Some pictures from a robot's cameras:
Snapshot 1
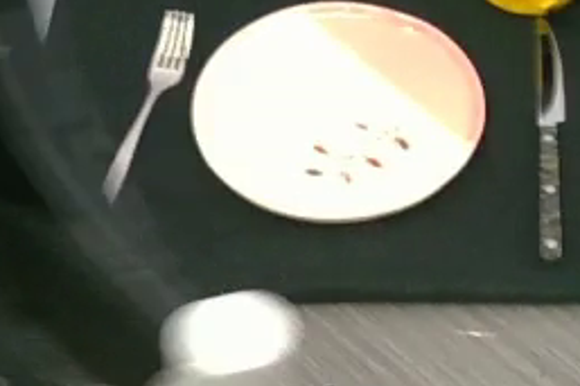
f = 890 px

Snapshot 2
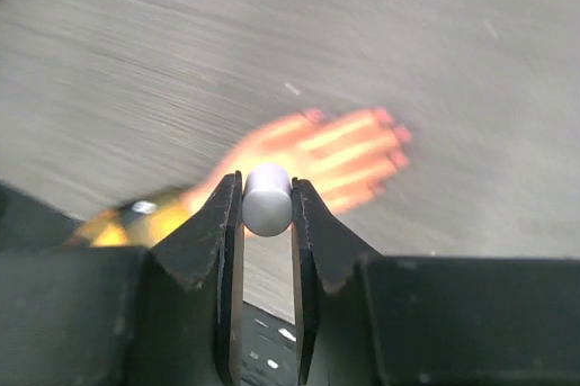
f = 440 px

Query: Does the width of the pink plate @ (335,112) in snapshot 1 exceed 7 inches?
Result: Yes
